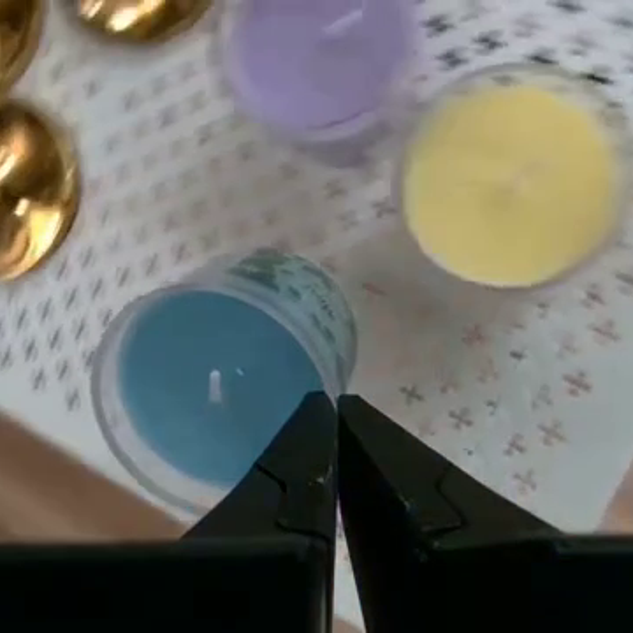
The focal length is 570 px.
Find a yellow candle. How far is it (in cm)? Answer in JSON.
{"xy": [510, 176], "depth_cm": 13.0}
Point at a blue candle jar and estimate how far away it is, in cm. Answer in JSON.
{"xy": [217, 380], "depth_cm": 10.8}
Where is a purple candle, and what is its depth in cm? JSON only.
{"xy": [320, 64], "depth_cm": 14.6}
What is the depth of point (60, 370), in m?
0.202
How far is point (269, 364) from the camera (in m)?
0.107
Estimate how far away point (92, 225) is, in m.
0.200
